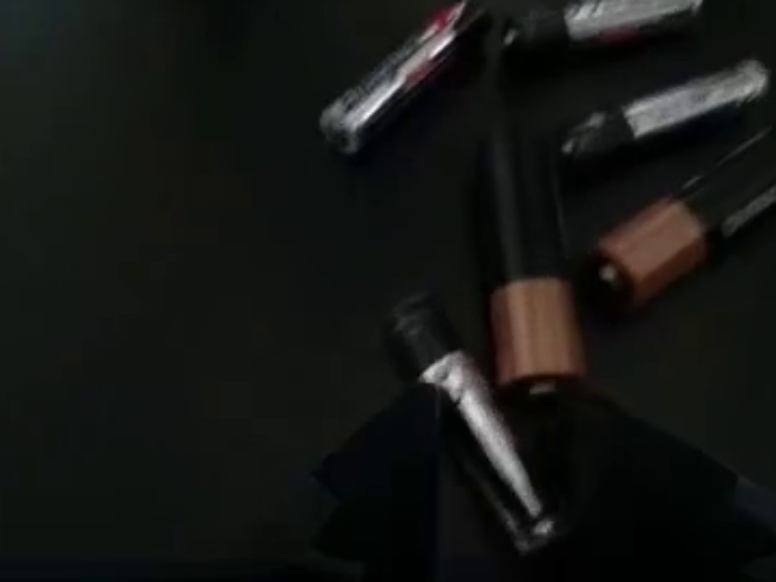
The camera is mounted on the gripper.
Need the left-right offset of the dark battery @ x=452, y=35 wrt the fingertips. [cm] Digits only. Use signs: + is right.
-0.6
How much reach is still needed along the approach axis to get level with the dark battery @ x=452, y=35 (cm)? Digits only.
5.1
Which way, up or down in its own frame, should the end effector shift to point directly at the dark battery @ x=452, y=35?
up
